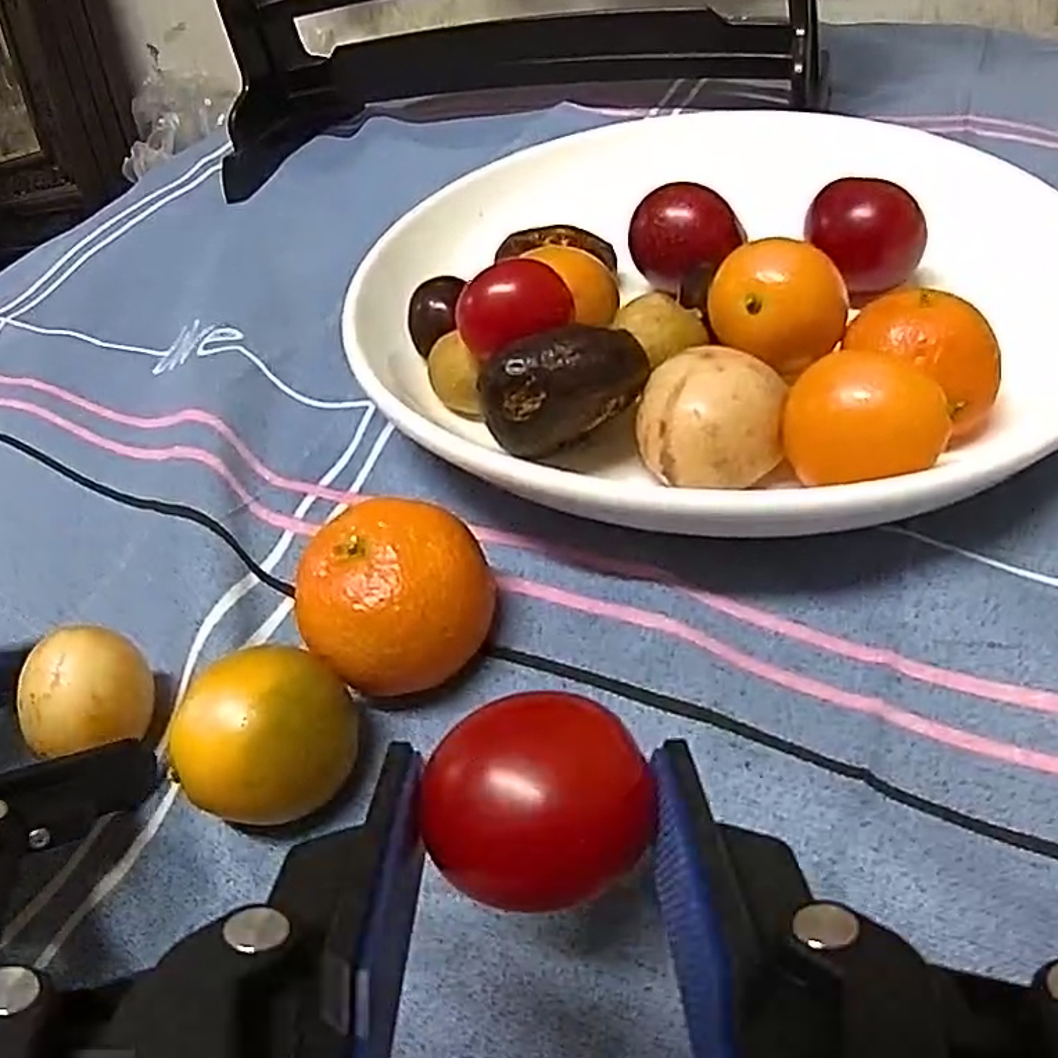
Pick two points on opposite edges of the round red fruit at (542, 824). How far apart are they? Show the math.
Physical span ≈ 3.1 cm
Endpoints: (504, 698), (569, 909)
Span in pixels = sqrt((569 - 504)^2 + (909 - 698)^2) = 221 px
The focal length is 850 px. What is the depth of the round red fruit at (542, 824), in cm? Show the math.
Distance from the camera = focal length * physical span / span in pixels = 850 * 3.1 / 221 = 11.9 cm
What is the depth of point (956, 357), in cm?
18.9
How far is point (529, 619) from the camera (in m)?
0.20
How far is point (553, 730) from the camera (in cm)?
11.6
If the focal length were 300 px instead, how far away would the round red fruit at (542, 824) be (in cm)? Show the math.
Distance from the camera = focal length * physical span / span in pixels = 300 * 3.1 / 221 = 4.2 cm
